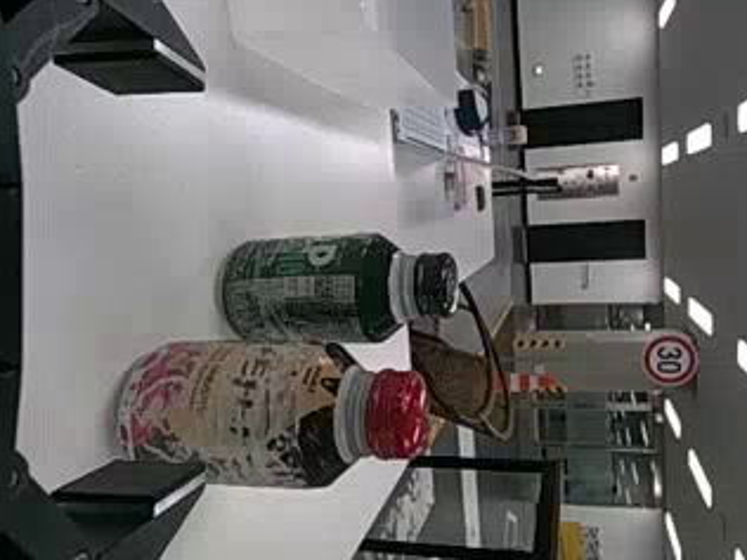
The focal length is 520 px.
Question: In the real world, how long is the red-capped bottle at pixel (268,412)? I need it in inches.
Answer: Around 5.2 inches, longest side.

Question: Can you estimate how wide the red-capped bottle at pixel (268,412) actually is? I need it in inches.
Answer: Looks like 2.2 inches.

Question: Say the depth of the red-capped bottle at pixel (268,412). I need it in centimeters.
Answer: Approximately 20.3 centimeters.

